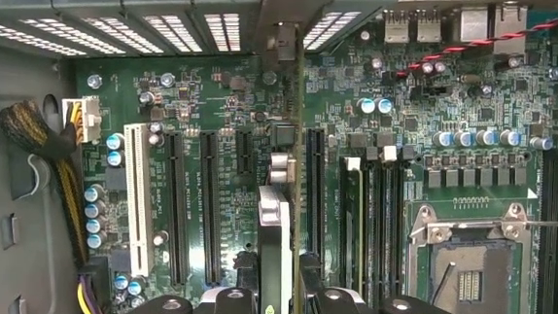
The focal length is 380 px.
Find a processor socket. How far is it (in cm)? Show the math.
Location: (470, 274)
Opposite edges: (406, 272), (530, 272)
Size in pixels = 530 - 406 = 124 px
Real size ≈ 7.8 cm
Distance from the camera = focal length * real size / size in pixels = 380 * 7.8 / 124 = 23.9 cm
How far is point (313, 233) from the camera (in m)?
0.227
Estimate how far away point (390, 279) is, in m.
0.231
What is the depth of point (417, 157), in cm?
22.6
